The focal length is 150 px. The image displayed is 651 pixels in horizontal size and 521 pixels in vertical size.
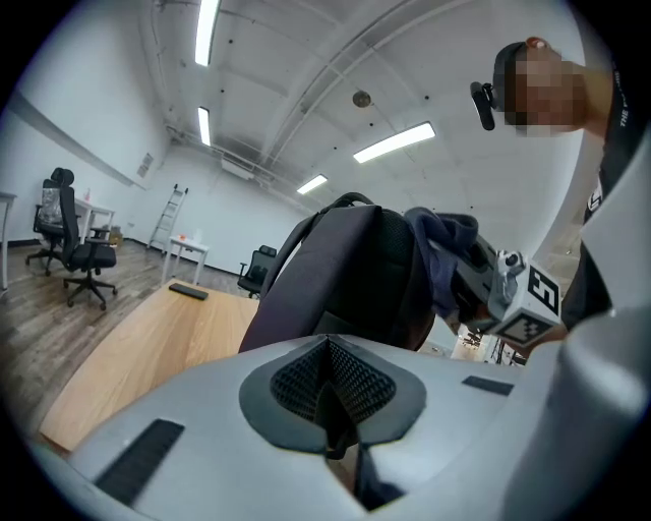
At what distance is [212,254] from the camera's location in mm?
3775

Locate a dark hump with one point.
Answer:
(346, 275)

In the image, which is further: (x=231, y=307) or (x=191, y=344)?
(x=231, y=307)

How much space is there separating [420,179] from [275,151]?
144.33 inches

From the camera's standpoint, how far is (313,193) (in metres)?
4.911

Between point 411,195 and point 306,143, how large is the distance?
10.061 ft

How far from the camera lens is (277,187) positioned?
4.322 metres

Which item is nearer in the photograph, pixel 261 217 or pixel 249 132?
pixel 249 132

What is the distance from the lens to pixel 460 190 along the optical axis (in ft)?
9.233

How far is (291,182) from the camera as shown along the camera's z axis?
4.336 m

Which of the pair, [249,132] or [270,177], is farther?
[270,177]

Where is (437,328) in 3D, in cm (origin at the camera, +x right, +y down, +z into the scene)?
(344.5, 208.7, 393.0)

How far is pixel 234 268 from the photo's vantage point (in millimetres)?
4160

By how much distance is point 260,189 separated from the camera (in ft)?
14.365

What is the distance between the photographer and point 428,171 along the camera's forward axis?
9.090 feet

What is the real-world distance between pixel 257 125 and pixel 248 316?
3860 mm

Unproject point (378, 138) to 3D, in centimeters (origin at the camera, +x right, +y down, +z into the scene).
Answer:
(101.5, -236.0, 243.5)

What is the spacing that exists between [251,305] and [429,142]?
3586mm
